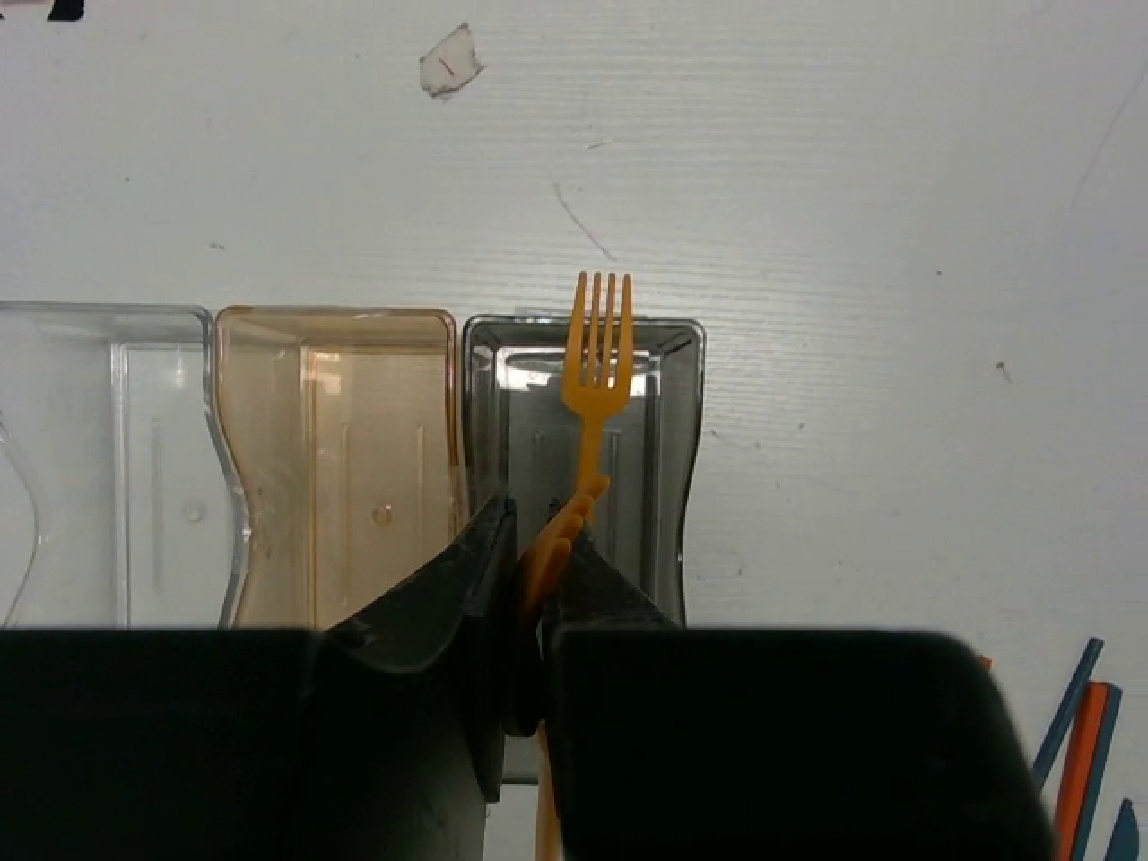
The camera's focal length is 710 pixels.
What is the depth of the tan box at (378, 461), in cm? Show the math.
Physical size ≈ 8.6 cm
Edge pixels: (235, 469), (457, 458)
Size in pixels = √((457 − 235)² + (469 − 458)²) = 222 px
Depth = focal length × physical size ÷ size in pixels = 710 × 8.6 ÷ 222 = 27.5 cm
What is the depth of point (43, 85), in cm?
29.2
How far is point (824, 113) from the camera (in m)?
0.29
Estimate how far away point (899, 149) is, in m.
0.29
